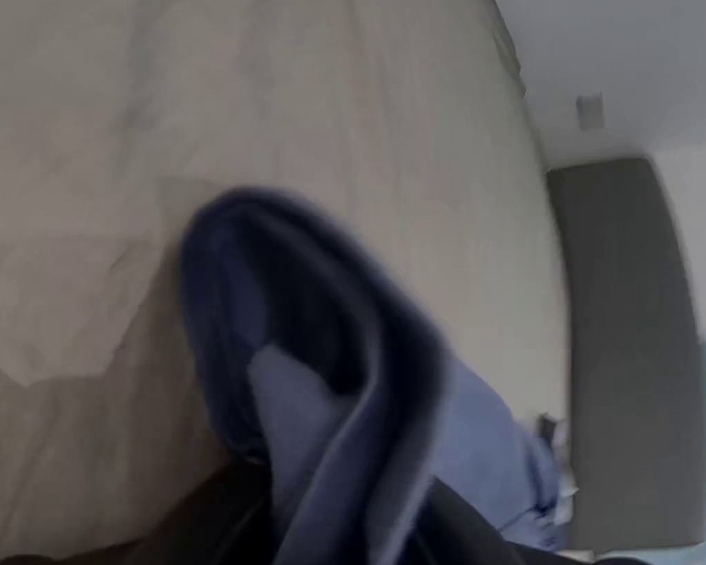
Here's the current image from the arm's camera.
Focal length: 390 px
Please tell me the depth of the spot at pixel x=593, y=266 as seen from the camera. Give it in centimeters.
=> It's about 130.1 centimeters away.
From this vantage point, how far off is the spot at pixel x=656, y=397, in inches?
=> Depth: 38.7 inches.
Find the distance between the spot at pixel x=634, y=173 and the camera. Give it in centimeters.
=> Roughly 135.3 centimeters.
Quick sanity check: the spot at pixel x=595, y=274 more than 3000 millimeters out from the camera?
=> Nope.
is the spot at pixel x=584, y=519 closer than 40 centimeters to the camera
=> Nope.
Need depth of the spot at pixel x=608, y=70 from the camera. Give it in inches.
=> About 43.4 inches.
